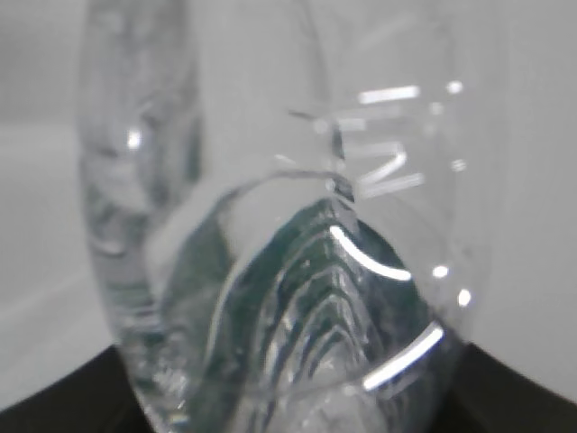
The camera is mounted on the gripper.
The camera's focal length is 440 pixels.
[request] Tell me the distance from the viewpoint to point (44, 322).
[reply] Close to 21.8 cm.
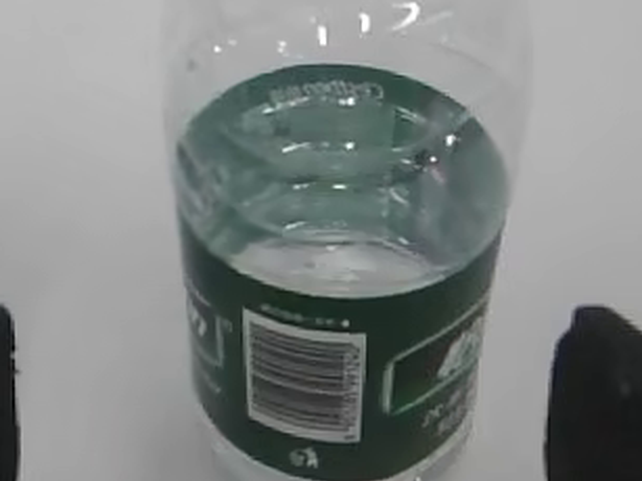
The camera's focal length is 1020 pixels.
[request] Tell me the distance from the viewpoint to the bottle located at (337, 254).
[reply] Close to 16.4 cm.
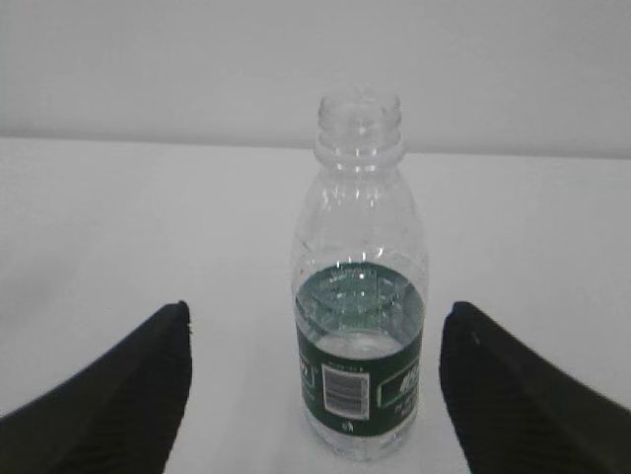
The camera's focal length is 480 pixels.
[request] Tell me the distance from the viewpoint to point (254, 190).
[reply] Close to 47.3 cm.
